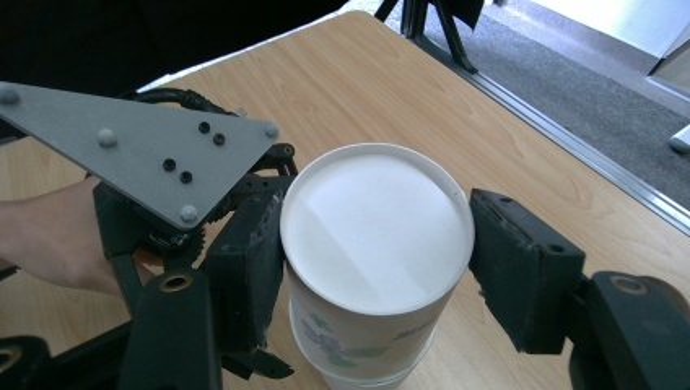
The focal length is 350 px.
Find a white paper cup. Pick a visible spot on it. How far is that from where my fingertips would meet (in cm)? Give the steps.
Where the fingertips would meet: pixel (372, 221), depth ≈ 11.2 cm
White paper cup: pixel (376, 223), depth ≈ 9.4 cm
Forward = object depth − fingertip depth = 9.4 − 11.2 = -1.8 cm
Right of the fingertips ≈ 0.0 cm
Down from the fingertips ≈ -0.1 cm
Straight-line distance = √(forward² + right² + down²) = √((-1.8)² + 0.0² + (-0.1)²) = 1.8 cm
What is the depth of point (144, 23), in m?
1.055
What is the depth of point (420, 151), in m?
0.398
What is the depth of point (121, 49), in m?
1.056
